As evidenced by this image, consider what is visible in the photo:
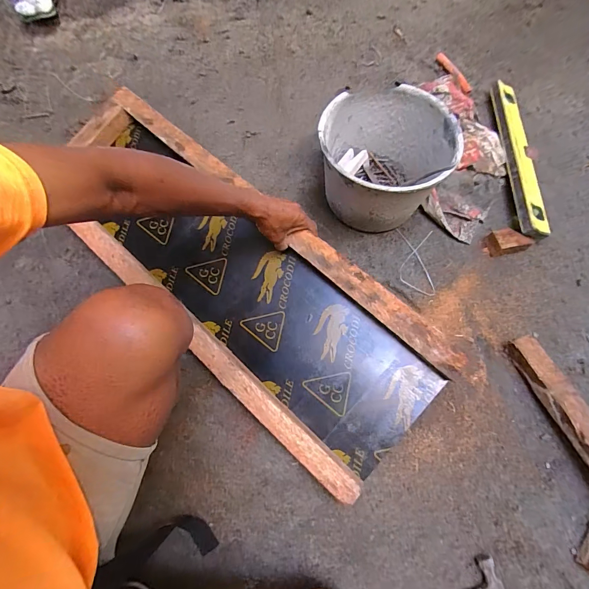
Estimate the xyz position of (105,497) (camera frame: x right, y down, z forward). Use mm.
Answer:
(-204, 219, 368)

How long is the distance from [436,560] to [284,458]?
0.971 feet

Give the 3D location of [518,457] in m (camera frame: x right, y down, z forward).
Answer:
(0.407, 0.296, 0.620)

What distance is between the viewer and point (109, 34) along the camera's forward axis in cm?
99.3

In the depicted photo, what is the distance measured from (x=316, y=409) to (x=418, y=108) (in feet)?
2.041

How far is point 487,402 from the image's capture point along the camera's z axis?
65.5 centimetres

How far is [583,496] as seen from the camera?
23.64 inches

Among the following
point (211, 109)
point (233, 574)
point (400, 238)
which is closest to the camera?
point (233, 574)

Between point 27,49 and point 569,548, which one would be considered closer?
point 569,548

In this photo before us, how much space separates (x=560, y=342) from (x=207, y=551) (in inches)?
30.57

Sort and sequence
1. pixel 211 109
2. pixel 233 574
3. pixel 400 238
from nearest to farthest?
pixel 233 574 → pixel 400 238 → pixel 211 109

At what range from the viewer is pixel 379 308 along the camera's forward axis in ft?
1.963

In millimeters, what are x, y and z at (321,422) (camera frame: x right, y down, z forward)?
(49, 232, 614)

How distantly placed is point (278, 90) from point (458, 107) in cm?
48.8

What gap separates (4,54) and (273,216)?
39.13 inches

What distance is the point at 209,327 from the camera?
2.240ft

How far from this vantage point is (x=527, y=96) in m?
0.966

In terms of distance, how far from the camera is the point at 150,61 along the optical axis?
3.171ft

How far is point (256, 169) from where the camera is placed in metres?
0.868

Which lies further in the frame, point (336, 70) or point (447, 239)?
point (336, 70)

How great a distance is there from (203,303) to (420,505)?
1.796 feet

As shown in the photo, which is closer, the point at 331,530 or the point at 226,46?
the point at 331,530

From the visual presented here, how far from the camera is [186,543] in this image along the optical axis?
56.1 cm
